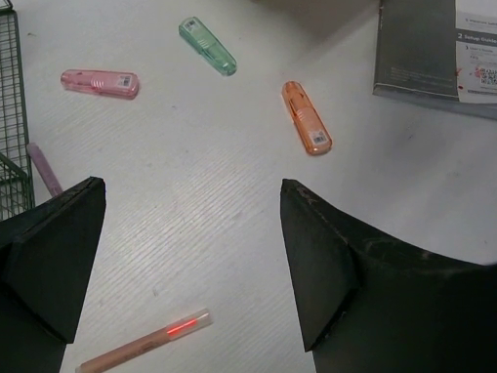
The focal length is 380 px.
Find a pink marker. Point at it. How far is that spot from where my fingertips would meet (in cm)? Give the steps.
Where the fingertips would meet: at (190, 187), depth ≈ 14.9 cm
Pink marker: at (100, 82), depth ≈ 41.4 cm
Forward = object depth - fingertip depth = 41.4 - 14.9 = 26.5 cm
Right of the fingertips ≈ -10.7 cm
Down from the fingertips ≈ -8.3 cm
Straight-line distance = √(forward² + right² + down²) = √(26.5² + (-10.7)² + (-8.3)²) = 29.8 cm
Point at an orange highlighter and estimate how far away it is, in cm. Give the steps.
Position in the image: (312, 131)
Edges: (287, 82), (323, 154)
Span in pixels = √((323 - 287)² + (154 - 82)²) = 80 px
True span ≈ 8.7 cm
Distance from the camera = focal length × true span / span in pixels = 380 × 8.7 / 80 = 41.3 cm
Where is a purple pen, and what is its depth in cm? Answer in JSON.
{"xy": [41, 164], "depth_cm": 38.3}
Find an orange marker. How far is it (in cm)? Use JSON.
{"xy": [199, 320], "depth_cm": 33.0}
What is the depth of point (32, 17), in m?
0.47
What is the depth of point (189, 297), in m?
0.34
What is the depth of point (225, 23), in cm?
46.0
